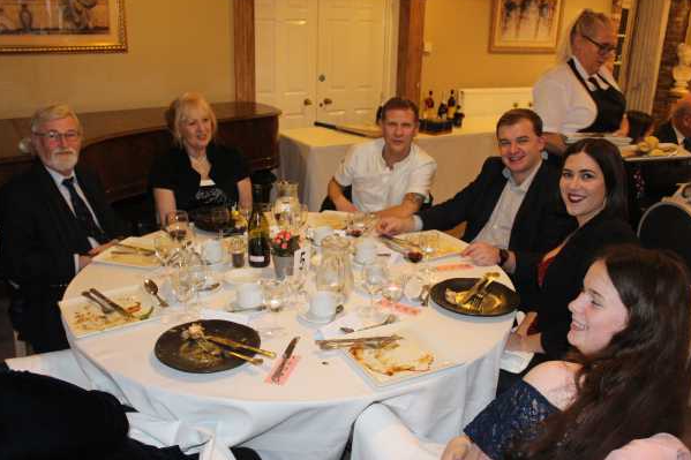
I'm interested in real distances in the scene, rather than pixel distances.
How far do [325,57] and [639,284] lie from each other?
587cm

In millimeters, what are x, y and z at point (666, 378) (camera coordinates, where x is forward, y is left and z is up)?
(1148, -616, -286)

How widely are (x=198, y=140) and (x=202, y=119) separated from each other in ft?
0.37

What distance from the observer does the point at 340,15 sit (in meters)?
6.61

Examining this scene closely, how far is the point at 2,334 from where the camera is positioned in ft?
11.2

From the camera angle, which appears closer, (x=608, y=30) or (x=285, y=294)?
(x=285, y=294)

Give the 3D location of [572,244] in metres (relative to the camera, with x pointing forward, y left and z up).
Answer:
(2.16, -0.82, -0.05)

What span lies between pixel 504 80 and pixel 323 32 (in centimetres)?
273

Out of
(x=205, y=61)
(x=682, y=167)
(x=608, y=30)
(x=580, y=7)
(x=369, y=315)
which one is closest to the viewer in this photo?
(x=369, y=315)

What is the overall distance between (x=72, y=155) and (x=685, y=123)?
429 cm

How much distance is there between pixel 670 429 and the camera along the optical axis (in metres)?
1.15

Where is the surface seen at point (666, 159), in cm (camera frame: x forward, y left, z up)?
(424, -227, 50)

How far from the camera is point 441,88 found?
7448mm

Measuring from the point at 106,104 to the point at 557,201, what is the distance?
4.00 meters

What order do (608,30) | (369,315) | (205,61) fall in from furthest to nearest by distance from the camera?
(205,61)
(608,30)
(369,315)

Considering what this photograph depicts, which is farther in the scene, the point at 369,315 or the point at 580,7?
the point at 580,7

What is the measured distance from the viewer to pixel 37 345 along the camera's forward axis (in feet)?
8.07

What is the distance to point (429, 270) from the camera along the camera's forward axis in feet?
7.58

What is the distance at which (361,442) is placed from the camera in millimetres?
1549

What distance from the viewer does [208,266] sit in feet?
7.53

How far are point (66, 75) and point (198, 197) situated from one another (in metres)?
2.43

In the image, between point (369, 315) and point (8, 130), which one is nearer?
point (369, 315)

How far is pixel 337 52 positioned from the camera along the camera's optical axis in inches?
264
